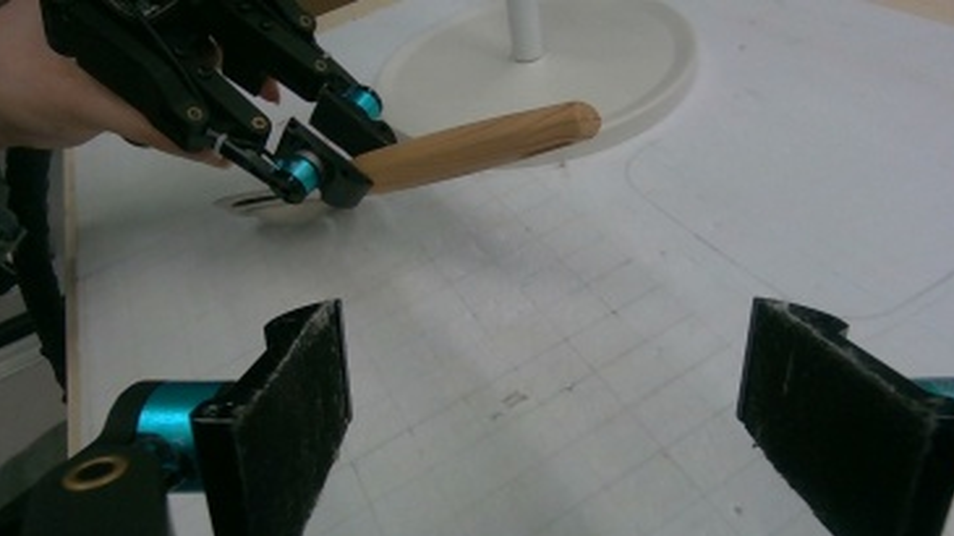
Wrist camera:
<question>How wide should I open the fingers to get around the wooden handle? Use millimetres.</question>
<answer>17 mm.</answer>
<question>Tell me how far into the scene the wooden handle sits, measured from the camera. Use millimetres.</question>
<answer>210 mm.</answer>
